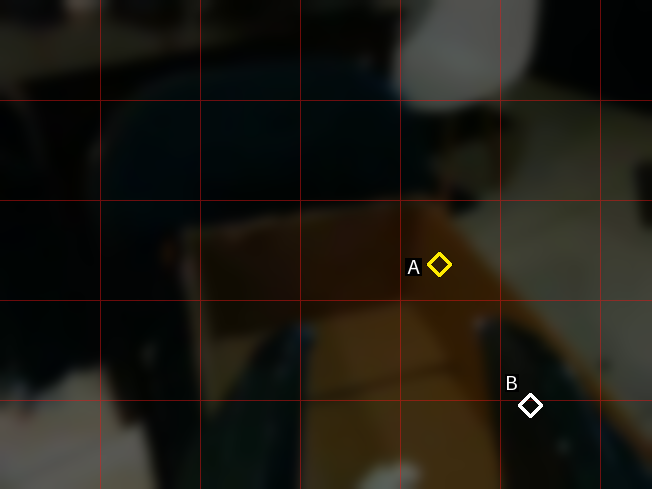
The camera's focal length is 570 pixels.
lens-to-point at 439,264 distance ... 70.0 centimetres
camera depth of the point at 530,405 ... 8.3 centimetres
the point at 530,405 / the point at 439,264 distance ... 62.7 centimetres
